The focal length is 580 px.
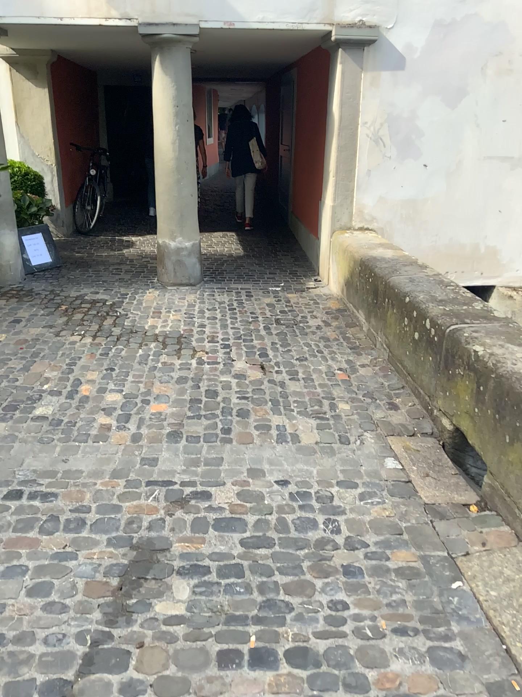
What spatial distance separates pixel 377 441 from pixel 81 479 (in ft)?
4.99

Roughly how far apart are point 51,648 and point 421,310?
2528 millimetres

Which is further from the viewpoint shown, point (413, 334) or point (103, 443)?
point (413, 334)

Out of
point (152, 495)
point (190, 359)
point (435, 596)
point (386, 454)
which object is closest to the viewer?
point (435, 596)

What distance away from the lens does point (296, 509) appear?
251 centimetres

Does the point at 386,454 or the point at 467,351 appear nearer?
the point at 467,351

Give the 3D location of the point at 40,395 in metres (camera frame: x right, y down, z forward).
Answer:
(-1.30, 0.32, 3.44)

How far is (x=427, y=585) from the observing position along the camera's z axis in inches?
84.1

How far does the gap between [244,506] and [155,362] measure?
166 centimetres

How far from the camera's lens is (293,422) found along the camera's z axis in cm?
324

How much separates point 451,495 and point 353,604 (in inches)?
35.0

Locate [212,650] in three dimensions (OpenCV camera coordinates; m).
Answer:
(-0.15, 0.97, 1.82)

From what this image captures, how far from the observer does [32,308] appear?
4957mm

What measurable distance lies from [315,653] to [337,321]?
3.23 metres

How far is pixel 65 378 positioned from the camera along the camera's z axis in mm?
3654

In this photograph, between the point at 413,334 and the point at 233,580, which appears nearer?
the point at 233,580

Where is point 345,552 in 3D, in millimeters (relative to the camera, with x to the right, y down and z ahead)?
(335, 831, 2271)

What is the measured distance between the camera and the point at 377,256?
465 cm

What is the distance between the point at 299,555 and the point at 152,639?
0.65 meters

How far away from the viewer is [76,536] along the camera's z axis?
2.27m

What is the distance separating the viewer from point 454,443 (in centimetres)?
329

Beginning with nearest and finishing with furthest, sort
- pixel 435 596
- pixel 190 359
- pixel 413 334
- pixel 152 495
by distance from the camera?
pixel 435 596 < pixel 152 495 < pixel 413 334 < pixel 190 359

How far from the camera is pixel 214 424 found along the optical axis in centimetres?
318
